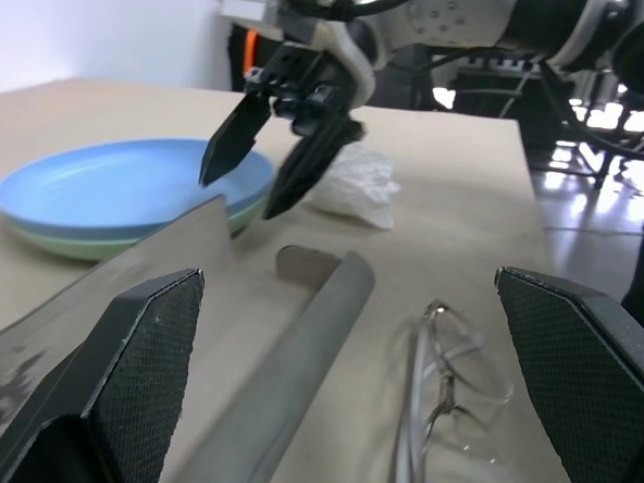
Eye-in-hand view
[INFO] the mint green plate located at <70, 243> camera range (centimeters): 23.1
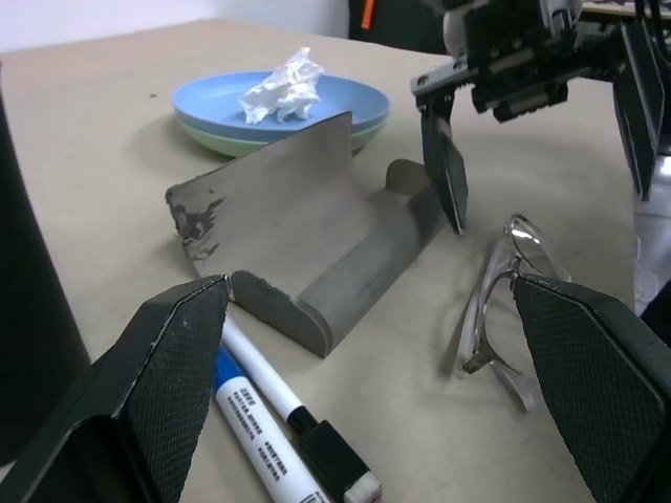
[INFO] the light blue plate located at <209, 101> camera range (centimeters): 36.2
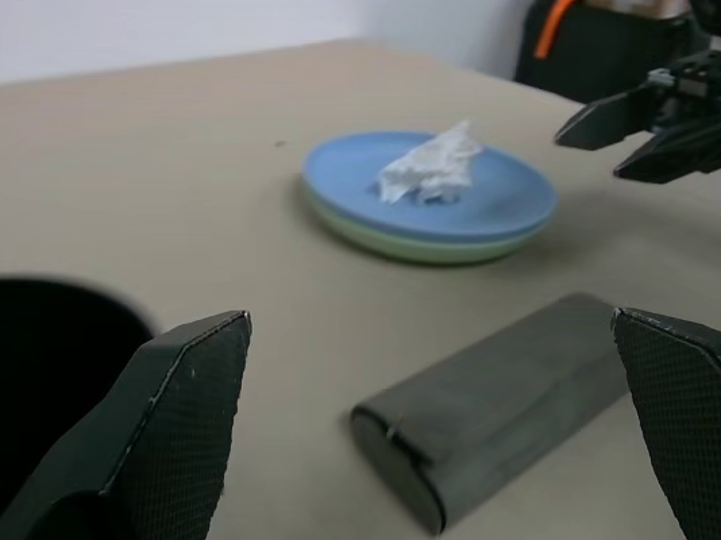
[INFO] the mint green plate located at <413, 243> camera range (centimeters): 33.1
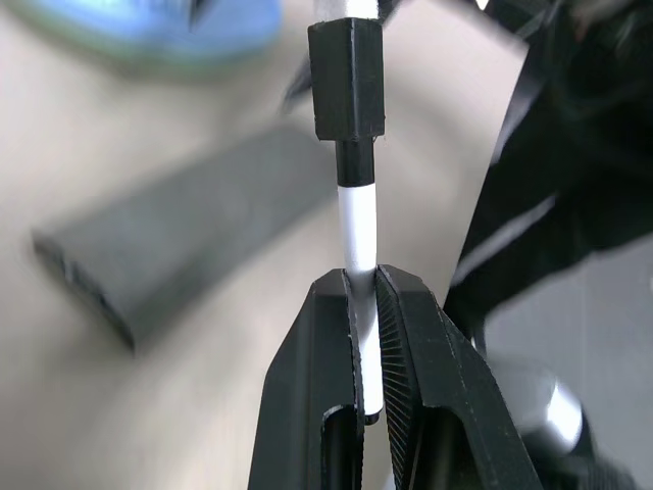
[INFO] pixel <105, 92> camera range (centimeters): 22.8
